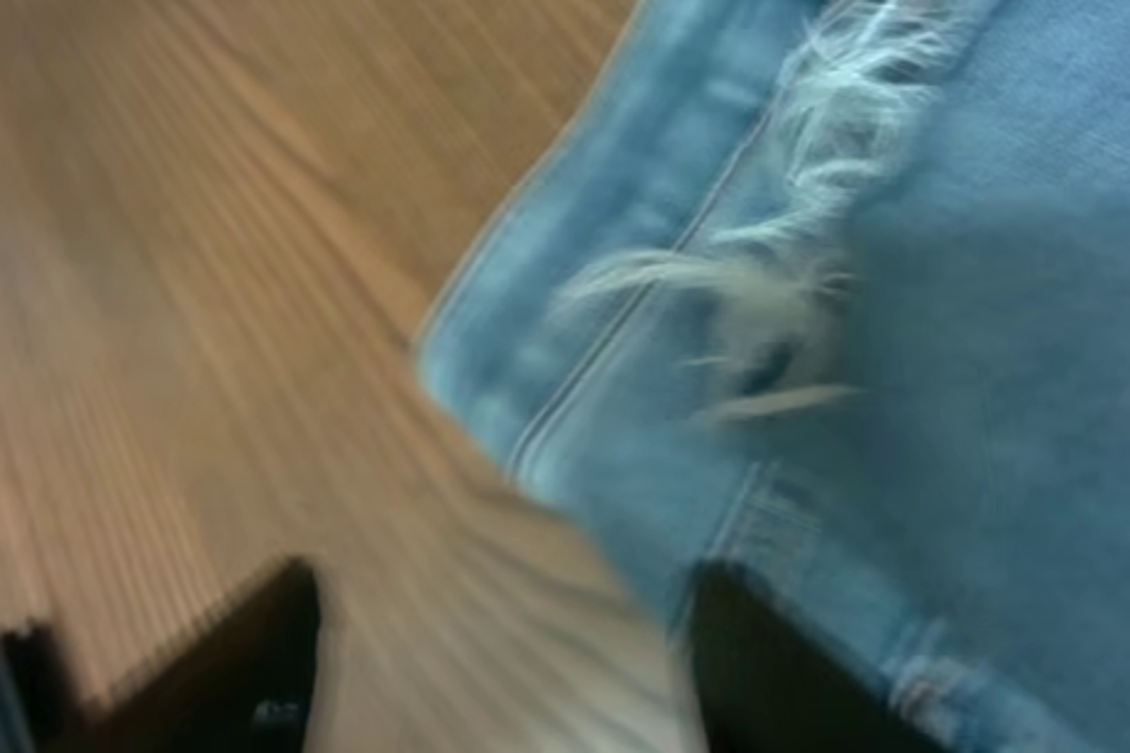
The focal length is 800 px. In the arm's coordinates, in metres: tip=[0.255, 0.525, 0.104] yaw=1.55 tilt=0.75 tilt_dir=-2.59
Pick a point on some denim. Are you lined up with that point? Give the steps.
Denim: pixel (1006, 521)
Spot straight below the gripper: (659, 547)
Gap right in the picture ≈ 0.058 m
Gap up in the picture ≈ 0.007 m
Picture right, in the arm's axes = (cos(yaw), sin(yaw)) = (cos(1.55), sin(1.55)) = (0.021, 1.000)
Picture up, in the arm's axes = (-sin(yaw), cos(yaw)) = (-1.000, 0.021)
Move = gap right * picture right + gap up * picture up = 0.058 * (0.021, 1.000) + 0.007 * (-1.000, 0.021) = (-0.006, 0.058) m
Target = tip + move = (0.255, 0.525) + (-0.006, 0.058) = (0.249, 0.583) m
Length of the move = sqrt((-0.006)^2 + 0.058^2) = 0.058 m
Lined up (within 0.02 m)? 0.058 >= 0.02, so no
